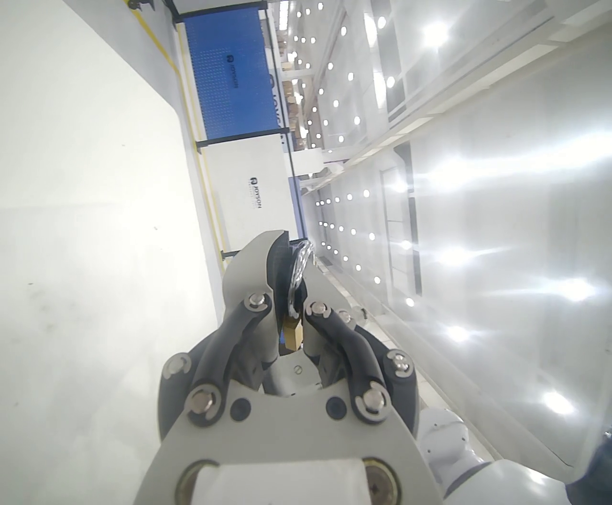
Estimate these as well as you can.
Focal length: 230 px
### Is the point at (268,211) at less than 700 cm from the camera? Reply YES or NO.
YES

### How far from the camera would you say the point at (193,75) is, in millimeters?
Its depth is about 2528 mm.

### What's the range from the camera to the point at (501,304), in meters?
The point at (501,304) sits about 3.37 m away.

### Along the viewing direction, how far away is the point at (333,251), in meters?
I'd estimate 7.36 m.

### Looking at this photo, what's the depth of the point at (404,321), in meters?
I'd say 5.39 m.

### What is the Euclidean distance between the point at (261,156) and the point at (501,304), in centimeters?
approx 414 cm

